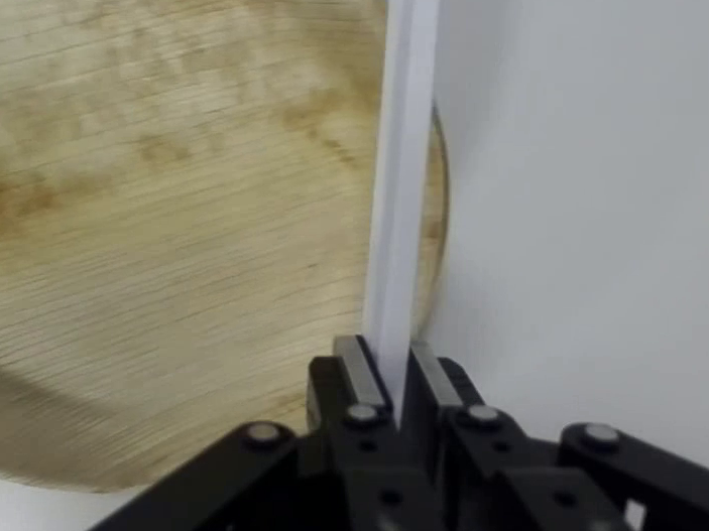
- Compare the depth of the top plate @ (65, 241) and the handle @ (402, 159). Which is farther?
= top plate
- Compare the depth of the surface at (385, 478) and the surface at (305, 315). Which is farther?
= surface at (305, 315)
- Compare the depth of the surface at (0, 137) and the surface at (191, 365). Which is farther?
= surface at (191, 365)
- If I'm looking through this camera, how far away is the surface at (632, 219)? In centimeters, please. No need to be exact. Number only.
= 34
